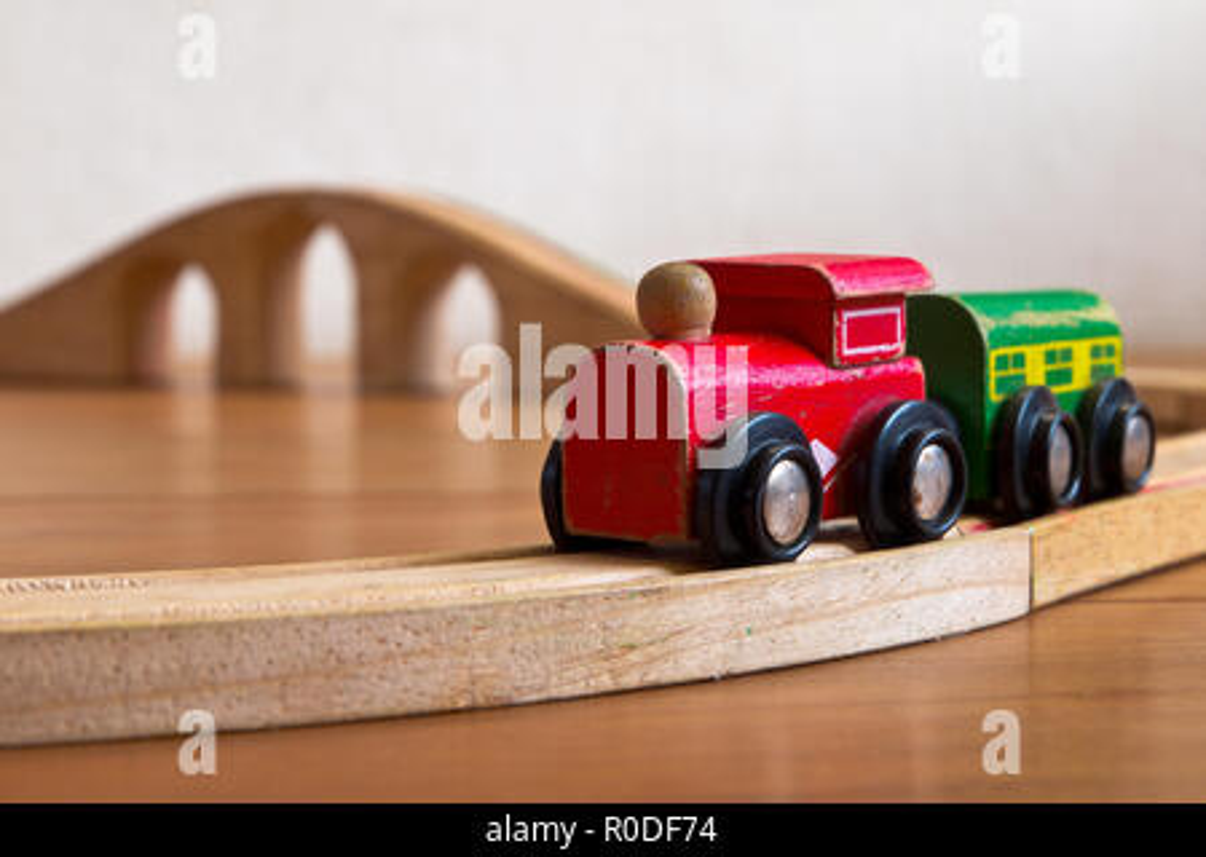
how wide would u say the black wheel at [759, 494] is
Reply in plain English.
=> The true width of the black wheel at [759, 494] is 20 mm.
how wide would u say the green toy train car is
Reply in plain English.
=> The true width of the green toy train car is 32 mm.
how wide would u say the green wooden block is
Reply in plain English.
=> The true width of the green wooden block is 31 mm.
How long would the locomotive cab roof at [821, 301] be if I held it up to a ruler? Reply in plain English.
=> The physical length of the locomotive cab roof at [821, 301] comes to roughly 31 mm.
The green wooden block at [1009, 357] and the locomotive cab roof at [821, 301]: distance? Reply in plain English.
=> The distance from the green wooden block at [1009, 357] to the locomotive cab roof at [821, 301] is 47 mm.
